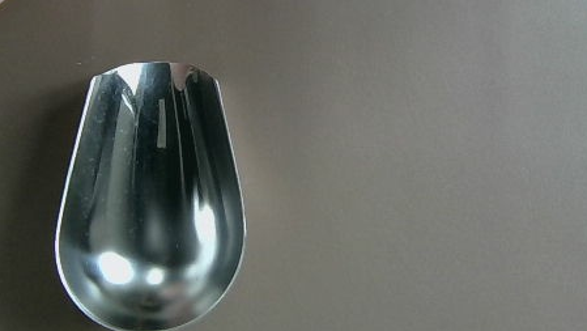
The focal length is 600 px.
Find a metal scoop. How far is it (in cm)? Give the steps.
Location: (149, 238)
Opposite edges: (57, 225), (239, 262)
Span in the image = √((239 − 57)² + (262 − 225)²) = 186 px
Real span ≈ 9.8 cm
Depth = focal length × real span ÷ span in the image = 600 × 9.8 ÷ 186 = 31.6 cm
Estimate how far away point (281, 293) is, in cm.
36.3
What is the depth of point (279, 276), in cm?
36.4
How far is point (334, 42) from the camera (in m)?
0.371
